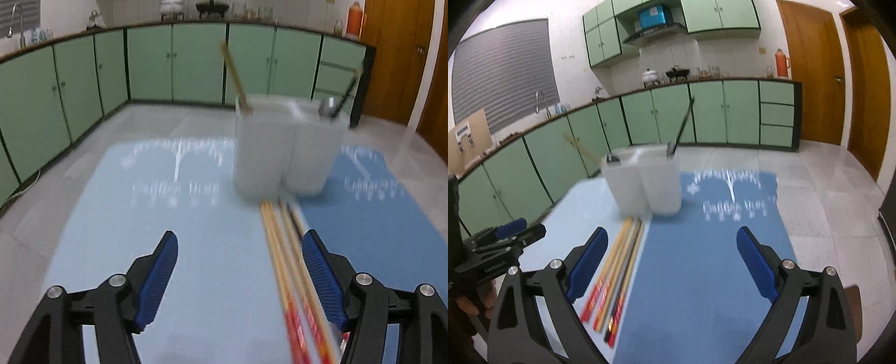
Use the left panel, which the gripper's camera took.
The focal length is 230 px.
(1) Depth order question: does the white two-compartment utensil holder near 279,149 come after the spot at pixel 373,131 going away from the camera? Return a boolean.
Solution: False
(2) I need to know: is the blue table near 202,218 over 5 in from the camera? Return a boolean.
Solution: True
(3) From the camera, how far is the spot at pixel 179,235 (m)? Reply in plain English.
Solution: The range from the camera to the spot at pixel 179,235 is 0.271 m.
